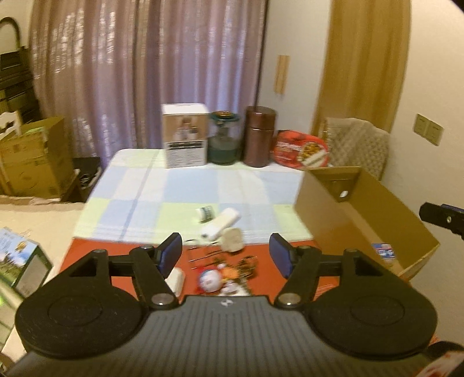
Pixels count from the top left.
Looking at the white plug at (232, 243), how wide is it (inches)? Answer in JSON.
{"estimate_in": 2.0}

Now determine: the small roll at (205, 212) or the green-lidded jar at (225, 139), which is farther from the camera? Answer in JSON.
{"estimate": "green-lidded jar"}

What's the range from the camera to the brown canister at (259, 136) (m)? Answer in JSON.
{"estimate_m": 0.693}

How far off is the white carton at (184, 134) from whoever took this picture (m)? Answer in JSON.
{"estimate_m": 0.639}

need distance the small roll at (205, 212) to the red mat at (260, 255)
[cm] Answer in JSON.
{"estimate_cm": 16.0}

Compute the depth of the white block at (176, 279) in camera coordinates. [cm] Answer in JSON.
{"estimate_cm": 34.4}

